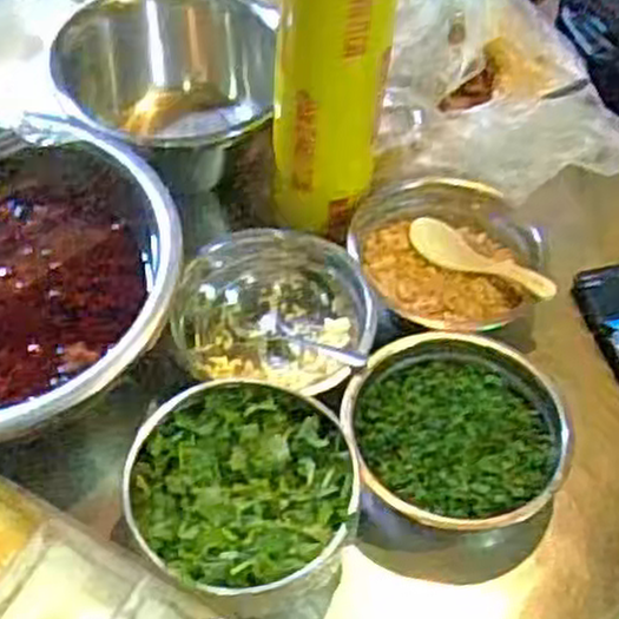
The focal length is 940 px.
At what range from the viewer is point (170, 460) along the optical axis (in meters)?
0.632

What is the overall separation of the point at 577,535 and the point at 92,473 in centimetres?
36.7

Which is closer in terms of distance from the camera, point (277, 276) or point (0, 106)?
point (277, 276)

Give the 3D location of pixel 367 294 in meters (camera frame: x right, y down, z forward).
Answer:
(0.045, -0.011, 0.746)

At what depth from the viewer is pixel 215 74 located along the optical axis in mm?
907

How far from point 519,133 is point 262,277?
0.251 m

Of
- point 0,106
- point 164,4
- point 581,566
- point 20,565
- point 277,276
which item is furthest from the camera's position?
point 0,106

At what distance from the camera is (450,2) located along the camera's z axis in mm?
945

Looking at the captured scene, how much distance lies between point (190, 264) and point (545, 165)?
32.9 centimetres

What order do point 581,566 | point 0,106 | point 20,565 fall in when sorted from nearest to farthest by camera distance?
point 20,565, point 581,566, point 0,106

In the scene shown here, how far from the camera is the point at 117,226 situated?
0.768 m

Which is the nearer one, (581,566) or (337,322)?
(581,566)

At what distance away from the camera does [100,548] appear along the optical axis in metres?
0.604

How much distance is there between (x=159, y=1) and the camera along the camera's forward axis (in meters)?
0.868

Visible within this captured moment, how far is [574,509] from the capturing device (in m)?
0.691

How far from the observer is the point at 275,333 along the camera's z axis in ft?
2.564

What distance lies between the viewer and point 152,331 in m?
0.669

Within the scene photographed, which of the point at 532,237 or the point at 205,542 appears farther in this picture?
the point at 532,237

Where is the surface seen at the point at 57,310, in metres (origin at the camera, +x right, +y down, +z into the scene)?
(-0.193, 0.002, 0.726)

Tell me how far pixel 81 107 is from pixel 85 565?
0.427 metres

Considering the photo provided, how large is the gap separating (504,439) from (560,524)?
0.257ft

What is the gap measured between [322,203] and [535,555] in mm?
333

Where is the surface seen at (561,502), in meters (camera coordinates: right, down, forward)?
(0.188, 0.145, 0.696)
